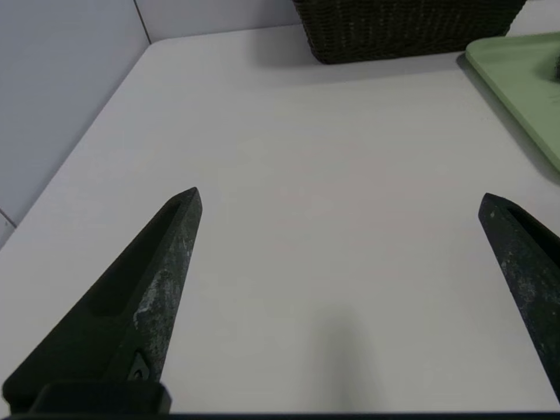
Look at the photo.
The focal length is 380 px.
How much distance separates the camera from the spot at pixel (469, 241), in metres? approx. 0.237 m
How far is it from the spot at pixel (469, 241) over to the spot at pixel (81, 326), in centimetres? approx. 23.0 cm
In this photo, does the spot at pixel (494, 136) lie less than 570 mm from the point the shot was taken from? yes
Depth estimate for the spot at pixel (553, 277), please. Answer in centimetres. approx. 8.0 cm
